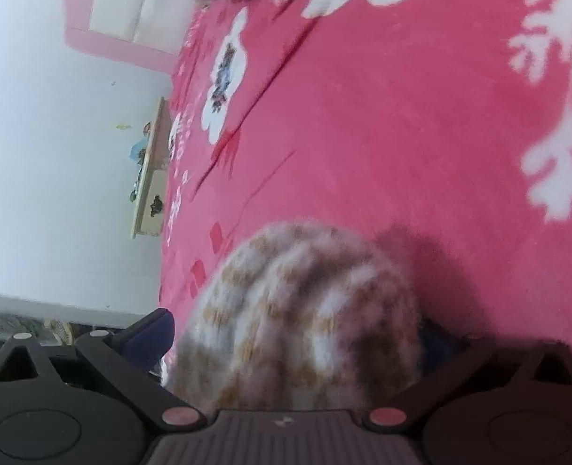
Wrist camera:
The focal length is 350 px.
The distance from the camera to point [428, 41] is 14 centimeters.
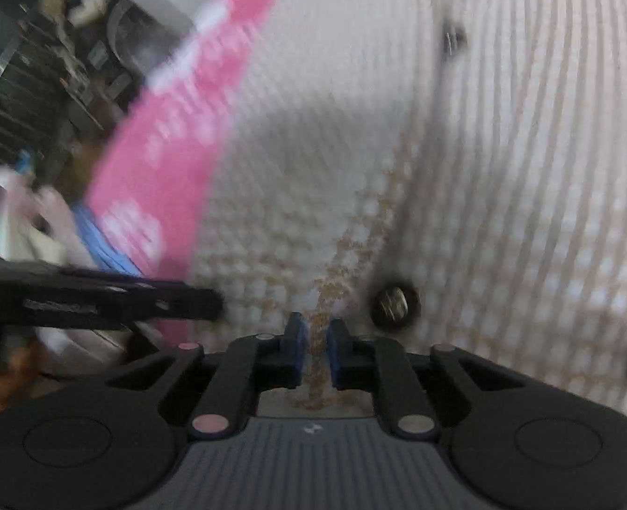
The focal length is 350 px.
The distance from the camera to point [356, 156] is 18 centimeters.
